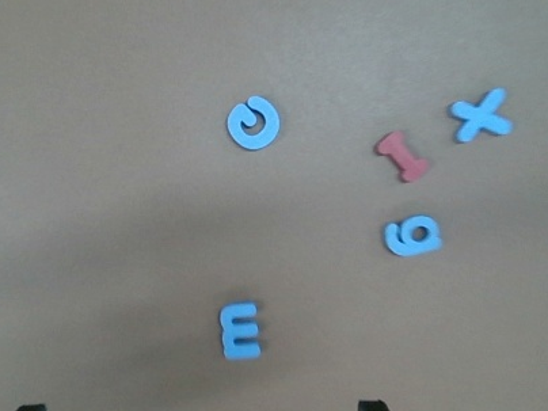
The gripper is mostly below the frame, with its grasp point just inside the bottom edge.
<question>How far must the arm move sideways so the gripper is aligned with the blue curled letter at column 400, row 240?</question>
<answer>11.8 centimetres to the right</answer>
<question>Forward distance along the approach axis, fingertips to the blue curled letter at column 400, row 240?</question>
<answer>around 18.3 centimetres</answer>
